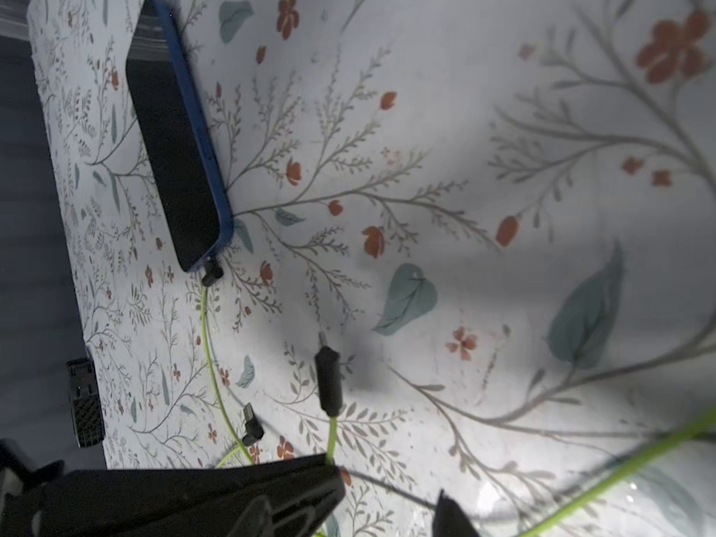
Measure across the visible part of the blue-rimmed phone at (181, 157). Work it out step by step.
Real span ≈ 14.9 cm
Endpoints: (140, 13), (211, 259)
Span in pixels = √((211 - 140)² + (259 - 13)²) = 256 px
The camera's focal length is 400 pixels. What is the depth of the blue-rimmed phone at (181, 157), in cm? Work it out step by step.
Depth = focal length · real span / span in pixels = 400 · 14.9 / 256 = 23.3 cm
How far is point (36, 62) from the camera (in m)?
0.489
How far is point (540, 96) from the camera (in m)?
0.105
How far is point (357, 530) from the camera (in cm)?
18.5
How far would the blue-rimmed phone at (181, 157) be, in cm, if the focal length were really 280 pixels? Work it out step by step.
Depth = focal length · real span / span in pixels = 280 · 14.9 / 256 = 16.3 cm
